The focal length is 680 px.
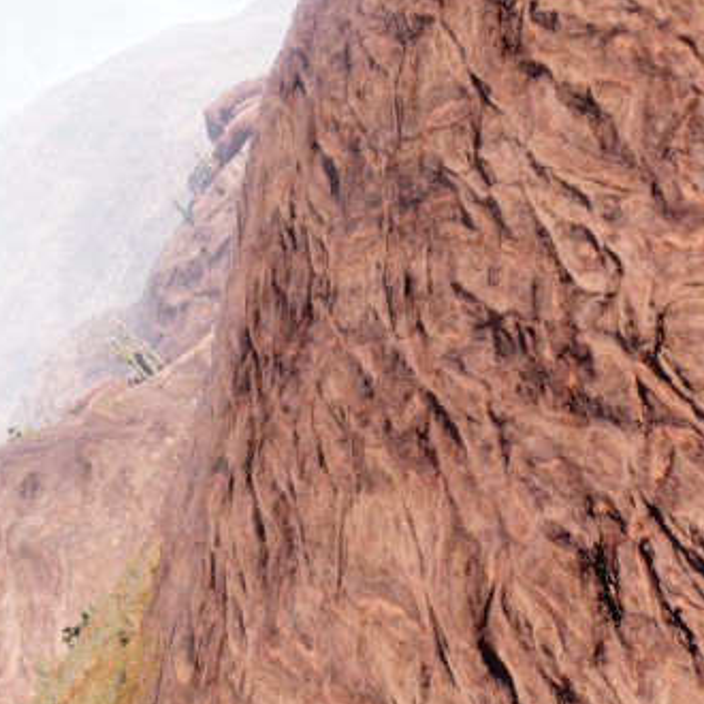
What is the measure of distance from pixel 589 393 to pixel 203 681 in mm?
4376

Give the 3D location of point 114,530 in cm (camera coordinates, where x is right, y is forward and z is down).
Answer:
(-823, 2276, 617)

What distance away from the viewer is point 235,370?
8157 millimetres

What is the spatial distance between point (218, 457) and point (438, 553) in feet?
12.5

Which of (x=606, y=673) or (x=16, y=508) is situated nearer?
(x=606, y=673)

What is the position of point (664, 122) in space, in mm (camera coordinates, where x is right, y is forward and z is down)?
(1760, 4067, -1289)

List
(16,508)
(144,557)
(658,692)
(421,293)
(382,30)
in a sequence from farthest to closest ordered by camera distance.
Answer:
(16,508), (144,557), (382,30), (421,293), (658,692)

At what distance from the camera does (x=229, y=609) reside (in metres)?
6.22

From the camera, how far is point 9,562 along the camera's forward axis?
2255 cm

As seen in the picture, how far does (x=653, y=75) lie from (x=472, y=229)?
148 cm

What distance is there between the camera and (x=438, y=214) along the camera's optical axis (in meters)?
5.52

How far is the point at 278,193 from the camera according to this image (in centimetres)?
850

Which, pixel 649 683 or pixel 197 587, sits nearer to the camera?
pixel 649 683

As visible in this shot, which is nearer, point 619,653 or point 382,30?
point 619,653

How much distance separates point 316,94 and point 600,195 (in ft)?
15.2

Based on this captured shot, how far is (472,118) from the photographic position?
542 cm

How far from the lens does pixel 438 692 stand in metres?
4.23

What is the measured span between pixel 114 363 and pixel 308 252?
61758 mm

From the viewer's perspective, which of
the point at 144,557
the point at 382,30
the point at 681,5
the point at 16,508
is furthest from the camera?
the point at 16,508

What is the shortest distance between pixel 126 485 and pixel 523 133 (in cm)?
2298

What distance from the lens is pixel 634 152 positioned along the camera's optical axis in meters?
4.18

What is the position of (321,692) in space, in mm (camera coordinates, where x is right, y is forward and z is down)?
(-242, 4985, 2563)

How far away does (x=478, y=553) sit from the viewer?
4294 mm
